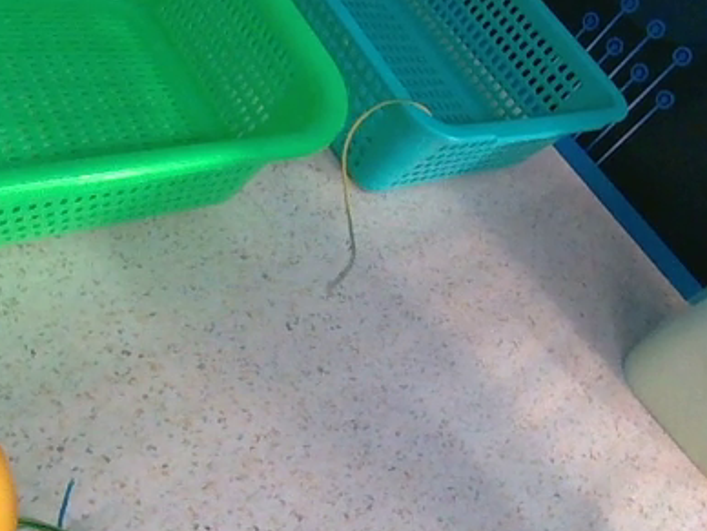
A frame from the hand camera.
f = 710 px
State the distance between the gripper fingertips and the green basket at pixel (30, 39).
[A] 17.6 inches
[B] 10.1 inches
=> A
